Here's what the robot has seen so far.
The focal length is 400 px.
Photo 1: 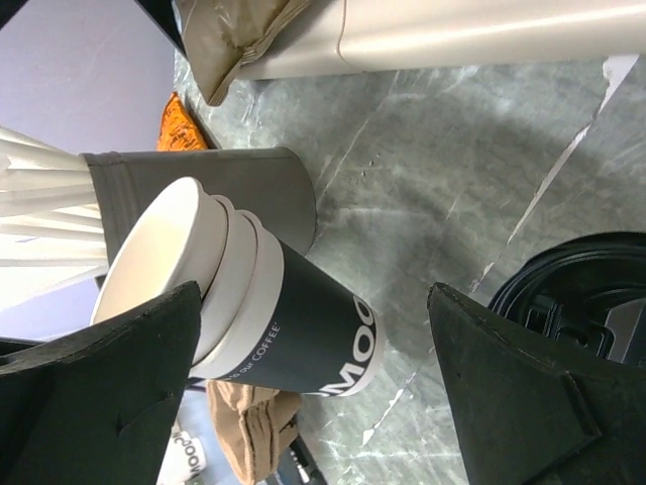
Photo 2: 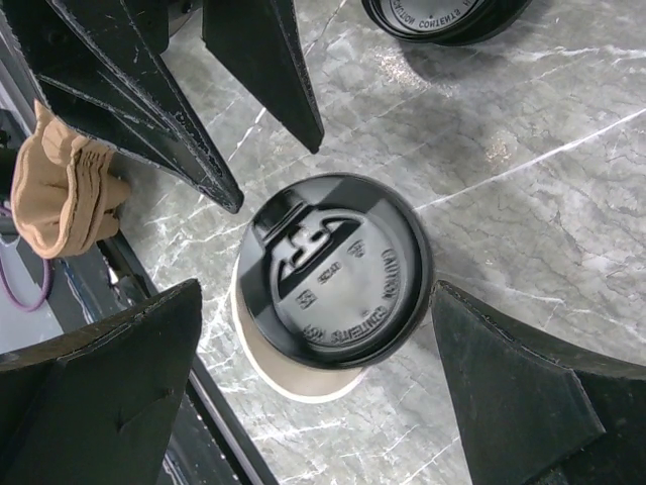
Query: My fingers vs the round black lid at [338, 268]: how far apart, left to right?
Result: Right 0.9 centimeters
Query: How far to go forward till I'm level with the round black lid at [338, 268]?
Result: 1.7 centimeters
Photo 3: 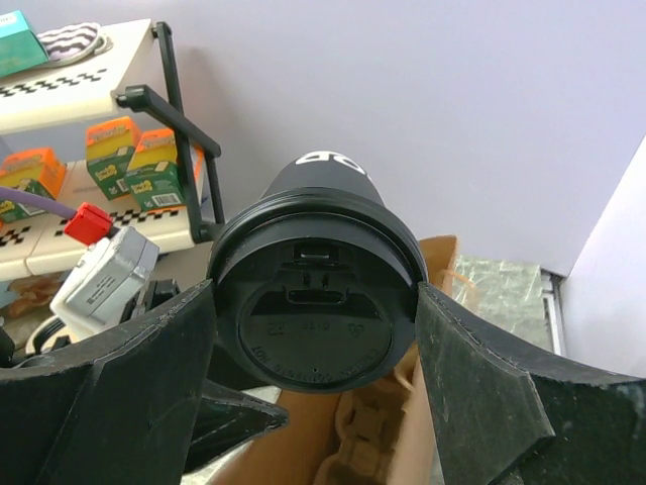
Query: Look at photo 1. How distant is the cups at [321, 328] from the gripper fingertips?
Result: 5.3 centimeters
